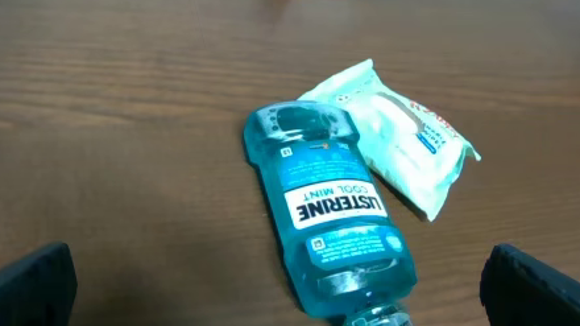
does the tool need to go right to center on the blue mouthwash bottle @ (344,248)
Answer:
yep
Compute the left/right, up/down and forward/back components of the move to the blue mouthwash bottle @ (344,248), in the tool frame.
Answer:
right 3.5 cm, down 8.1 cm and forward 9.3 cm
